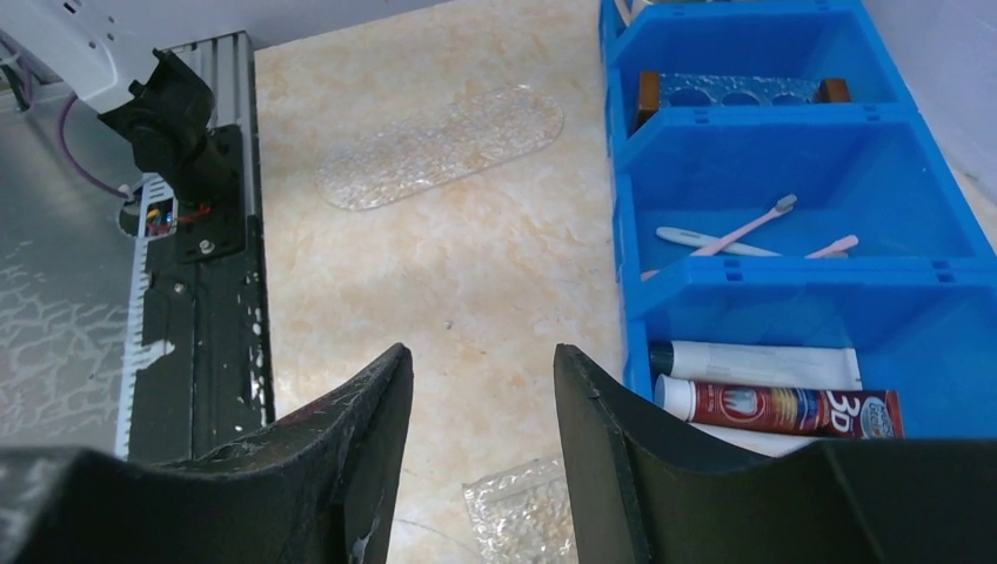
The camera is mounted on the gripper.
gripper has to go right for the long blue plastic compartment bin seen at (898,302)? Return a boolean.

True

What forward distance along the tool axis separates the fingertips from the long blue plastic compartment bin seen at (898,302) (cm)? A rough figure will do.

About 13 centimetres.

